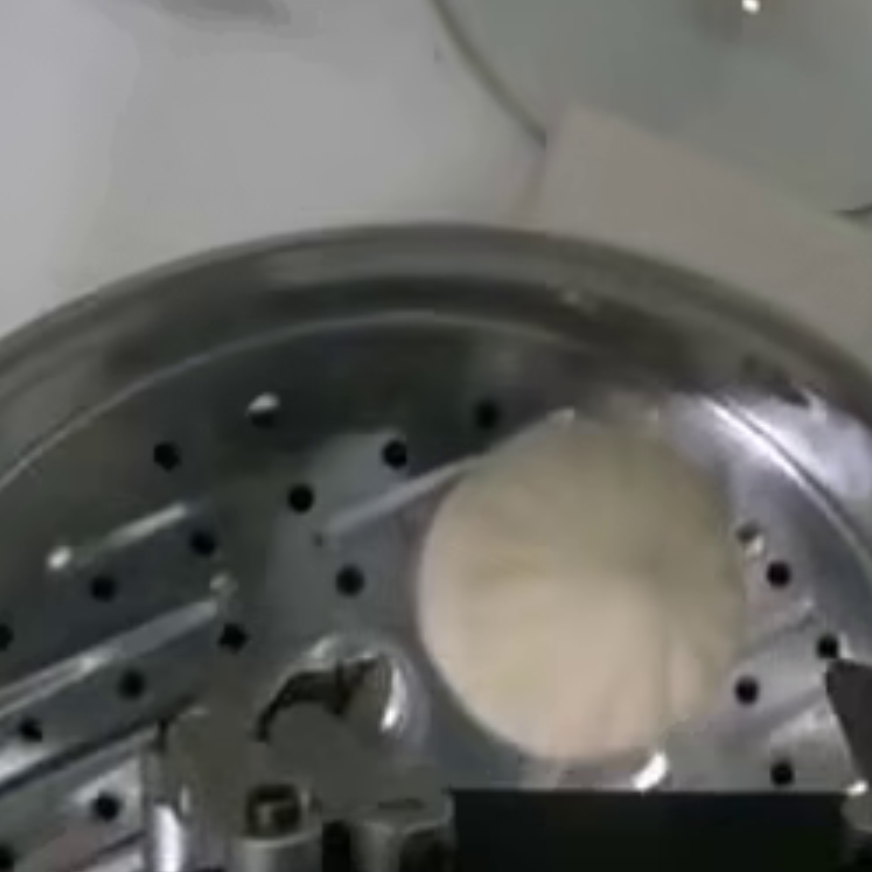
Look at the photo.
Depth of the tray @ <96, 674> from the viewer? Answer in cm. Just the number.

26.4

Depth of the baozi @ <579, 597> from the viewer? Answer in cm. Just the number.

24.5

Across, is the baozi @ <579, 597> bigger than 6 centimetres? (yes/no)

Yes.

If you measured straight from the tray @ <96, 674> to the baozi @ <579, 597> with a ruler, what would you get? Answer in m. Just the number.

0.115

